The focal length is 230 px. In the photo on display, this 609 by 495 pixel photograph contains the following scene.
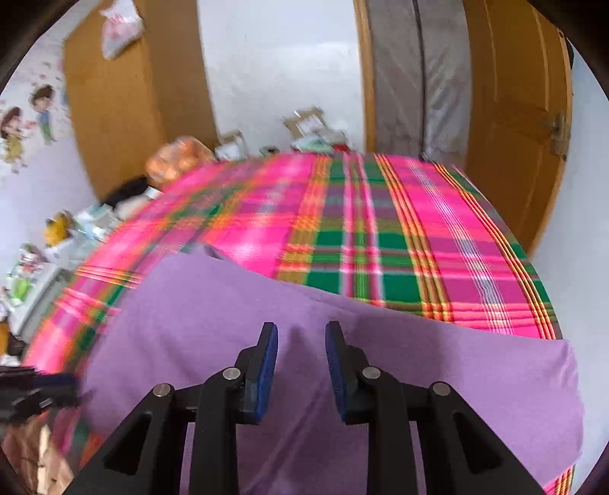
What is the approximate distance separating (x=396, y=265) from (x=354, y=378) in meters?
0.179

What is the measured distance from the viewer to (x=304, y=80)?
104.0cm

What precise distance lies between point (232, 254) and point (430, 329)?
0.226m

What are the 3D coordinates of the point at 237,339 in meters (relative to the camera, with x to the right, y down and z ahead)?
(-0.046, 0.051, 0.156)

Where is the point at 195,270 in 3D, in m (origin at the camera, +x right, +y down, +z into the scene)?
(-0.098, 0.003, 0.199)

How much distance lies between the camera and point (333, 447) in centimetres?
9.7

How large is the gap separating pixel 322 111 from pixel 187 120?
0.782 metres

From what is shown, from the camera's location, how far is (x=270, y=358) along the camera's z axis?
3.88 inches

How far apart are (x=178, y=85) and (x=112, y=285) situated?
3.957 ft

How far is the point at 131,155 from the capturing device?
88.8 centimetres

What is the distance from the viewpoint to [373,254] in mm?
247

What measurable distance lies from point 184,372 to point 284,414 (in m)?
0.076

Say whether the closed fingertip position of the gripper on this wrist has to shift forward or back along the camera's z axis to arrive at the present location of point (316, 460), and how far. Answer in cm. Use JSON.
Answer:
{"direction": "back", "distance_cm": 3.7}

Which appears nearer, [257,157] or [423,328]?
[423,328]

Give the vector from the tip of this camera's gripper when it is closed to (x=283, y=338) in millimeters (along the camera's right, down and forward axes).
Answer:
(-14, 12, 24)

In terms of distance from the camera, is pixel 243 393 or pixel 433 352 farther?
pixel 433 352

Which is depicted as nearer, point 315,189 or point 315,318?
point 315,318

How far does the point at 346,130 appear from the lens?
3.950 feet

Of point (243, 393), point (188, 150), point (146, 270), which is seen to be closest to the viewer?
point (243, 393)

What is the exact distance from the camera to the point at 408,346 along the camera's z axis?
5.68 inches

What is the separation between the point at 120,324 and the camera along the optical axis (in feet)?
0.548

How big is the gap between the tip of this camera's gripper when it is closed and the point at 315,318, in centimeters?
3.2

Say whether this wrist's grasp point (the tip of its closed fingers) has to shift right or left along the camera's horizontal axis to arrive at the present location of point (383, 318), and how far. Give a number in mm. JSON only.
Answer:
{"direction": "right", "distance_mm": 59}

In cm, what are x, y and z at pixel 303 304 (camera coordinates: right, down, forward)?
(0.1, 2.7, 16.9)

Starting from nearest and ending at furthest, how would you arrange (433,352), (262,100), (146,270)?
1. (433,352)
2. (146,270)
3. (262,100)

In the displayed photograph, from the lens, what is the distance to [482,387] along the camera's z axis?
11.1cm

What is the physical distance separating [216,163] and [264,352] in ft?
2.209
